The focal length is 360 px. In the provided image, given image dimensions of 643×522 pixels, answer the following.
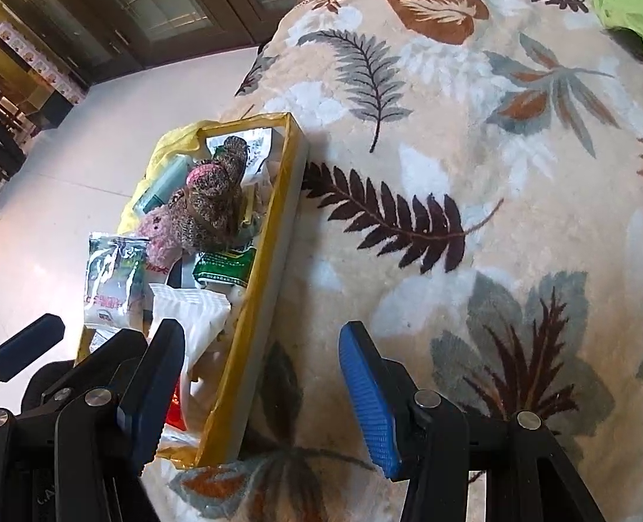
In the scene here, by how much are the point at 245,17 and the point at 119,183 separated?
837 mm

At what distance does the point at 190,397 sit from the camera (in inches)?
8.25

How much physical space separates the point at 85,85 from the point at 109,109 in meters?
0.744

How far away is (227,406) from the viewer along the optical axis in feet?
0.700

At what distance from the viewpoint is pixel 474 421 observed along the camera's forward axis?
3.16 inches

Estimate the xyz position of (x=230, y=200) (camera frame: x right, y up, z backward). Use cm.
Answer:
(-6.4, 4.3, -25.0)

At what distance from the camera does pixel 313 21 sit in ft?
1.382

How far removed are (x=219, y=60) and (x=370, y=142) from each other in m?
1.376

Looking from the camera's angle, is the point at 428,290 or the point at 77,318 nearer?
the point at 428,290

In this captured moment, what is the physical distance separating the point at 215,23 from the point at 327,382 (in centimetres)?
153.9

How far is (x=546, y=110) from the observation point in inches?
10.18

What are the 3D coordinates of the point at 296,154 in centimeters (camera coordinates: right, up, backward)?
(-2.0, 9.2, -30.4)

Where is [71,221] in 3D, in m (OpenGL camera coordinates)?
(-1.049, 0.159, -1.266)

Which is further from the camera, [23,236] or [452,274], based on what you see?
[23,236]

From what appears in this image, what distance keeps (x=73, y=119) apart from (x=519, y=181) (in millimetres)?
2562

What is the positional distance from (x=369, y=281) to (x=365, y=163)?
10.7cm

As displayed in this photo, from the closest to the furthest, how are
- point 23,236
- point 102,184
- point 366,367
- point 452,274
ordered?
1. point 366,367
2. point 452,274
3. point 102,184
4. point 23,236

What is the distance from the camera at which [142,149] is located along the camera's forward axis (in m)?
1.270

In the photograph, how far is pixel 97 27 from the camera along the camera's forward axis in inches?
55.98

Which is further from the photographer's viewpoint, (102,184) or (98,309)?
(102,184)

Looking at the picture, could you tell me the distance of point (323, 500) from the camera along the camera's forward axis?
0.210 meters

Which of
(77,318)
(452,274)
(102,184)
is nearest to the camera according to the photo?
(452,274)

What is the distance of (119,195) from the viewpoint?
1190 mm
